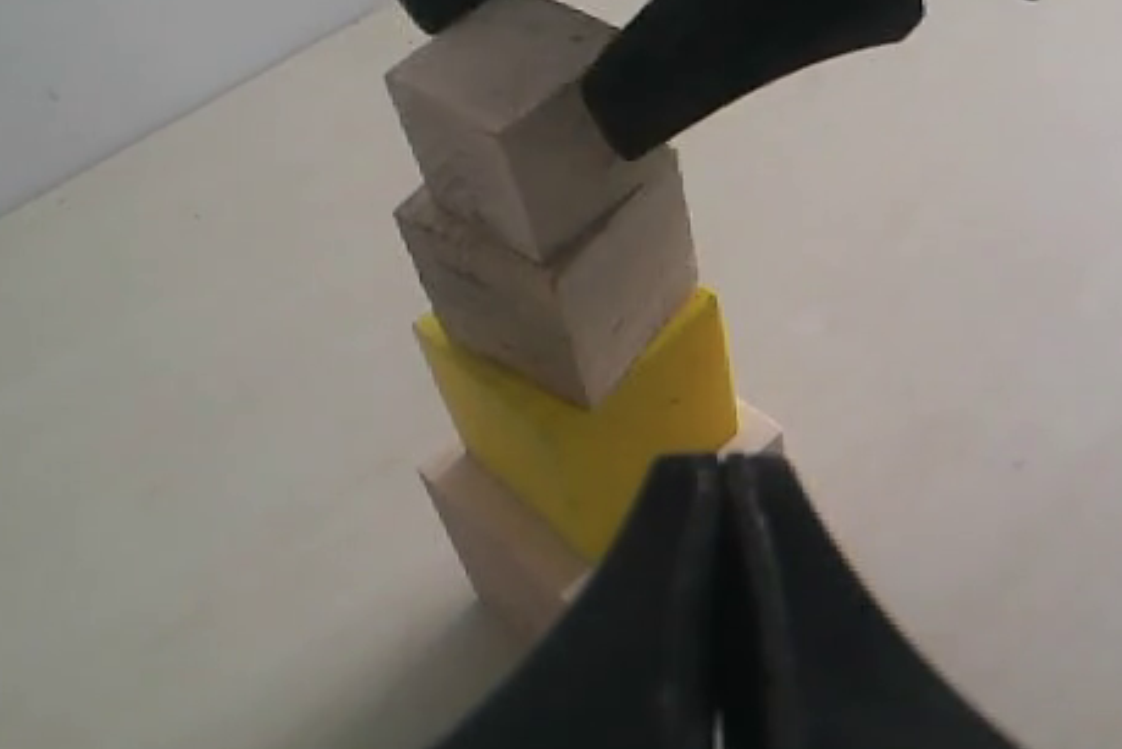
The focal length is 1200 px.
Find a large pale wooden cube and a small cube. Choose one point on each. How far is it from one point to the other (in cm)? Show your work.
Large pale wooden cube: pixel (515, 157), depth ≈ 25.0 cm
Small cube: pixel (569, 320), depth ≈ 27.6 cm
Gap in the image plane ≈ 3.7 cm
Depth gap = 27.6 - 25.0 = 2.6 cm
Straight-line distance = √(gap in the image plane² + depth gap²) = √(3.7² + 2.6²) = 4.5 cm
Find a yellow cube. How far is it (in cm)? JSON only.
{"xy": [574, 462], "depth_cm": 30.6}
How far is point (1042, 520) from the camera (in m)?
0.421
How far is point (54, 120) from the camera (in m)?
0.621
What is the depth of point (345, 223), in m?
0.584
